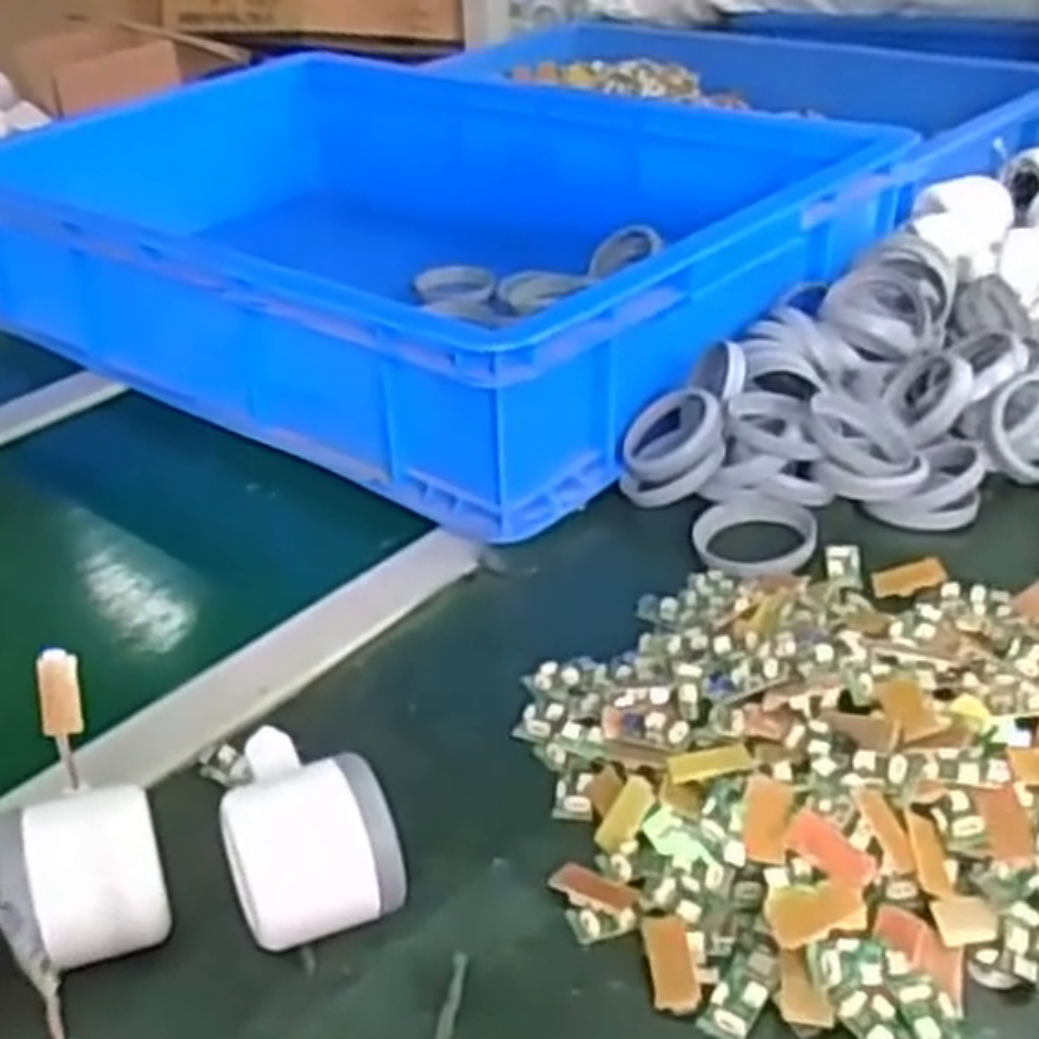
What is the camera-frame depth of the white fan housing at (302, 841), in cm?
48.6
